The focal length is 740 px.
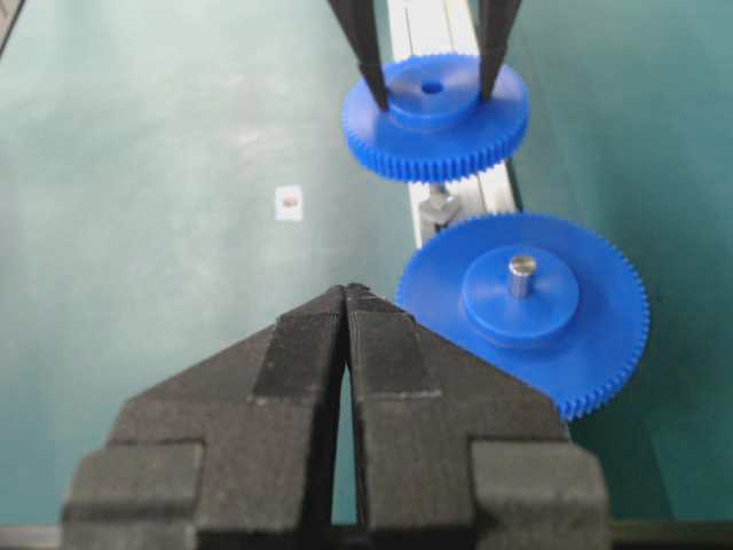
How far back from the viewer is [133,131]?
551 mm

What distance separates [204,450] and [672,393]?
35.2cm

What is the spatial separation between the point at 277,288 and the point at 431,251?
4.32 inches

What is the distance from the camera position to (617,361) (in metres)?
0.333

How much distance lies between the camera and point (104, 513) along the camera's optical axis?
6.8 cm

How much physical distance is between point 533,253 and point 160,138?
12.04 inches

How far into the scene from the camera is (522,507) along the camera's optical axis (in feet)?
0.222

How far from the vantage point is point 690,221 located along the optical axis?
1.447 ft

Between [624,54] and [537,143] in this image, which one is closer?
[537,143]

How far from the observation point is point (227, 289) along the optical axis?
452 millimetres

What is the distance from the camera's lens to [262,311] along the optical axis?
1.438 ft

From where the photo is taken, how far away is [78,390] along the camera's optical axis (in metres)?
0.421

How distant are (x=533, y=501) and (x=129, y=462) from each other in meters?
0.038

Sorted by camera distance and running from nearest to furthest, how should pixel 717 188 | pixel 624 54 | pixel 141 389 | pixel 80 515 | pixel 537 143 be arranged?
pixel 80 515 → pixel 141 389 → pixel 717 188 → pixel 537 143 → pixel 624 54

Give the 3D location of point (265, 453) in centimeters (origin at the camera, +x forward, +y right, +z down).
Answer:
(7.4, -1.0, 1.7)

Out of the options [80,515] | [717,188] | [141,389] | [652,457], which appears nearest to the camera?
[80,515]

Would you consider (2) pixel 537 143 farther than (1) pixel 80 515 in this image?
Yes

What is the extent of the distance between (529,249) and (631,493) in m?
0.125

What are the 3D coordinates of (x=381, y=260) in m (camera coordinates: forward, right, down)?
(0.450, 0.012, -0.015)

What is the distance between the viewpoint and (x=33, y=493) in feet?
1.265

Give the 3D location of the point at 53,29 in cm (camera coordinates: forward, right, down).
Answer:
(64.5, -26.8, -22.3)

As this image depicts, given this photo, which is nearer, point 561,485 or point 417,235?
point 561,485

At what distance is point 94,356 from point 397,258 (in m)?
0.187
